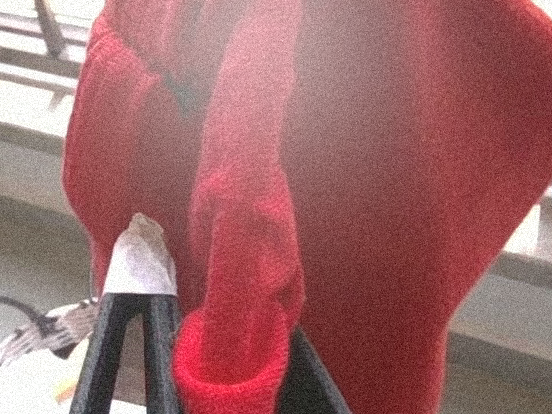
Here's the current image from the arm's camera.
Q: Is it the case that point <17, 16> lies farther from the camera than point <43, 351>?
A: Yep.
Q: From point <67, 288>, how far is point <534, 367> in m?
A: 0.676m.
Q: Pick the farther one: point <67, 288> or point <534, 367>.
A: Point <67, 288>.
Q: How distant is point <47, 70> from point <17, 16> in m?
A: 0.105m.
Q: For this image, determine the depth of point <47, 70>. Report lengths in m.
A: 1.038m.
